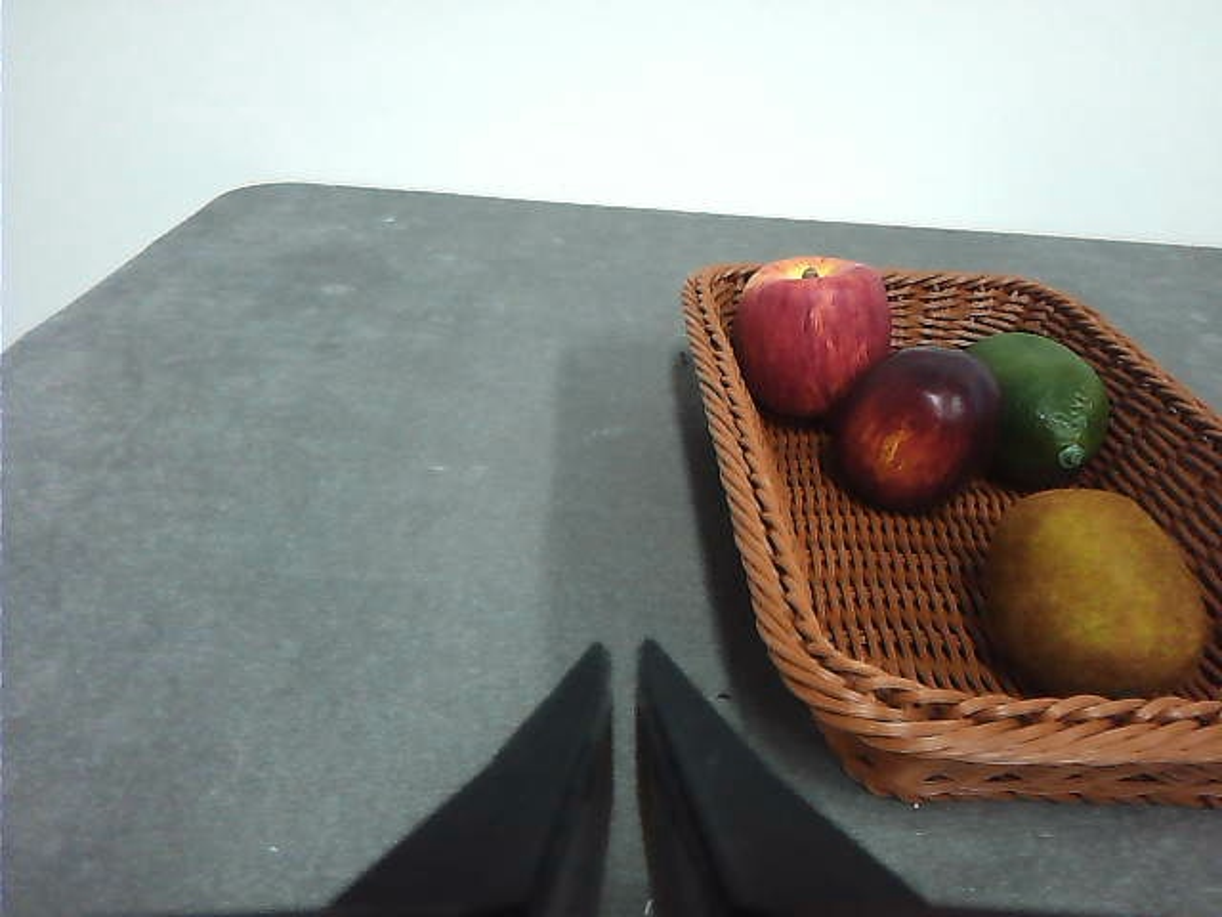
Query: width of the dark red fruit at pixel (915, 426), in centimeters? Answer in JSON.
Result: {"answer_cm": 6.9}
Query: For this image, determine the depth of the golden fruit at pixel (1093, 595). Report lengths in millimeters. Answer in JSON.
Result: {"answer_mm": 249}
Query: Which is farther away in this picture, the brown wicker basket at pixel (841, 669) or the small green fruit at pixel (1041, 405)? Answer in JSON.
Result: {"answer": "small green fruit"}
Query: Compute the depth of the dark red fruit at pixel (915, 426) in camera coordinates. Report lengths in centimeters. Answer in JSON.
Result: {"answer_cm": 32.1}
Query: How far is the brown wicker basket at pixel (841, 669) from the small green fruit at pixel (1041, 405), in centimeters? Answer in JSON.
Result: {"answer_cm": 19.4}
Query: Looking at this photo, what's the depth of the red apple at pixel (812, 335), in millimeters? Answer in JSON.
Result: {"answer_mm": 365}
